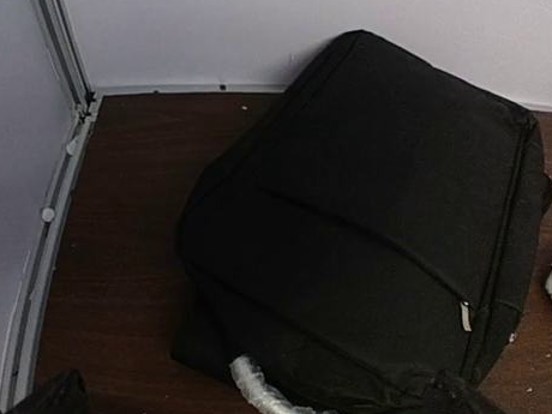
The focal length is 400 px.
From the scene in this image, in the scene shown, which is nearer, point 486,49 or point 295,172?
point 295,172

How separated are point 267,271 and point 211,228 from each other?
0.199 feet

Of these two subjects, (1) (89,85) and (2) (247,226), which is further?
(1) (89,85)

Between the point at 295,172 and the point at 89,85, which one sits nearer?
the point at 295,172

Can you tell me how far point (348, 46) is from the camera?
1.541 ft

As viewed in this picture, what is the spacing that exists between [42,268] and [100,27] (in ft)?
1.048

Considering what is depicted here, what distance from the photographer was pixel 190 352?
12.10 inches

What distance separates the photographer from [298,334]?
29.2cm

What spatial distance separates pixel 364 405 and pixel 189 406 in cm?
14.8

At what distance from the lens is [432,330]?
0.309 meters

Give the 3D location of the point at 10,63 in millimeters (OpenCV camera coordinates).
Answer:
(-296, -160, 363)

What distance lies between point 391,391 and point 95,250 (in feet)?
1.028

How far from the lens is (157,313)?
1.185ft

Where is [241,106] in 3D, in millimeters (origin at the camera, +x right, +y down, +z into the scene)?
(-45, -134, 523)

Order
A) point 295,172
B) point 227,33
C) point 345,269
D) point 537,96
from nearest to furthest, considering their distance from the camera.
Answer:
point 345,269, point 295,172, point 227,33, point 537,96

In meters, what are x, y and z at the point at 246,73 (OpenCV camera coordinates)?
(-0.040, -0.187, 0.547)

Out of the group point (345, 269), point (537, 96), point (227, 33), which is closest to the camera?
point (345, 269)

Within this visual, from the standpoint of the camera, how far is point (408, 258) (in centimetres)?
33.4

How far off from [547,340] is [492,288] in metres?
0.122

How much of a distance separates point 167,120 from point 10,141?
20.3cm

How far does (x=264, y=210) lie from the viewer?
35.2 cm

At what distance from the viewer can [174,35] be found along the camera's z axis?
489mm

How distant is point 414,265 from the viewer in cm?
33.1
